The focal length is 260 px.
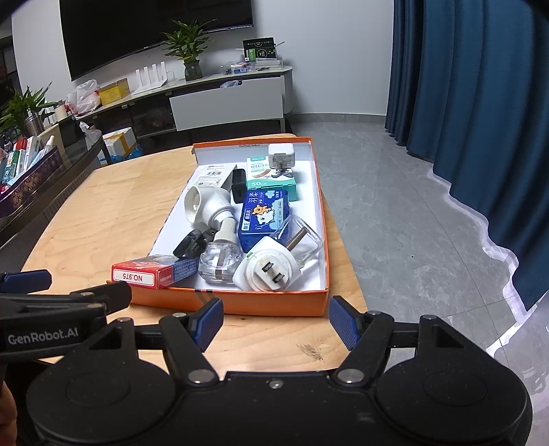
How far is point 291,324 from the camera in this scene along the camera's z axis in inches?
9.59

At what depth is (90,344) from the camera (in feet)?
0.202

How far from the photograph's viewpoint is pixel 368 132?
1.579m

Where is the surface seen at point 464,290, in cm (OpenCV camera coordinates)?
(62.0, 16.4, 66.6)

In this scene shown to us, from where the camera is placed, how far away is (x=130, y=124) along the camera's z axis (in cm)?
129.7

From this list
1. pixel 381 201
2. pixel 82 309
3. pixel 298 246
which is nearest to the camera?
pixel 82 309

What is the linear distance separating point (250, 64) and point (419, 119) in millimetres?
1024

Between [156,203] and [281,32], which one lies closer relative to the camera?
[156,203]

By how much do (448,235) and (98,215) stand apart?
1.109 metres

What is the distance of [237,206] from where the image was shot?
0.383 m

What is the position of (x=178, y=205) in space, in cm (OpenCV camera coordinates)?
(-16.2, -5.9, 39.9)

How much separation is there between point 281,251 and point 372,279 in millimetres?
588

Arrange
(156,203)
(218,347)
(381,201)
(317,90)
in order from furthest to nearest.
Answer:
(317,90), (381,201), (156,203), (218,347)

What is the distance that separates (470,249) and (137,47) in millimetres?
2159

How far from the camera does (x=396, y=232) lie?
87.7 centimetres

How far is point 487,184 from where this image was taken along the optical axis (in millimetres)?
791

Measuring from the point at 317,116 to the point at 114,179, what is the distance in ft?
5.096

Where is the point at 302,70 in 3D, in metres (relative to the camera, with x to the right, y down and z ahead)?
(0.172, -1.143, 1.438)

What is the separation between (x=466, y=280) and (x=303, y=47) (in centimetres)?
159.6

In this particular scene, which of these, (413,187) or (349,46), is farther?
(349,46)

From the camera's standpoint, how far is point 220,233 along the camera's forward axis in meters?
0.292

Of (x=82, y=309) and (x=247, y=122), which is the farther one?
(x=247, y=122)

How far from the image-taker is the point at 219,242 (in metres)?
0.283
